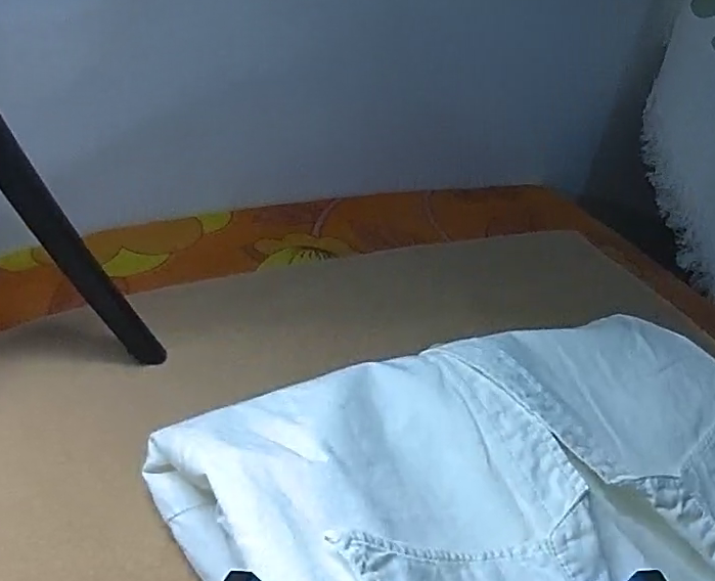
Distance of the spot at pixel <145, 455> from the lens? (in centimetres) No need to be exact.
23 cm

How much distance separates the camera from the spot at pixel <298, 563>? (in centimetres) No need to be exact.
14 cm

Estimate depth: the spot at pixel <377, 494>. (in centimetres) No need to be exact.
18 cm

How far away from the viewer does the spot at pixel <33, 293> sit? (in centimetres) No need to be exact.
31 cm

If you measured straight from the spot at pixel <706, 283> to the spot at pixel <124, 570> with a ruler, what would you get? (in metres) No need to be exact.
0.48 m

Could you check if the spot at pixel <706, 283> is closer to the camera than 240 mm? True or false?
false

